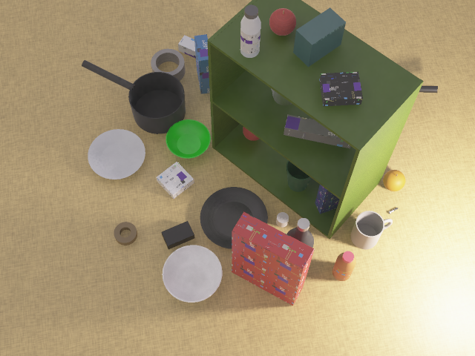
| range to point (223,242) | 1.98 m |
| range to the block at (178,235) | 1.97 m |
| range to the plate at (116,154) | 2.12 m |
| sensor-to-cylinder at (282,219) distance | 2.00 m |
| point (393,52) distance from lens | 2.30 m |
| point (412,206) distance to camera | 2.05 m |
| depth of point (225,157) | 2.12 m |
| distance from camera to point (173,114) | 2.08 m |
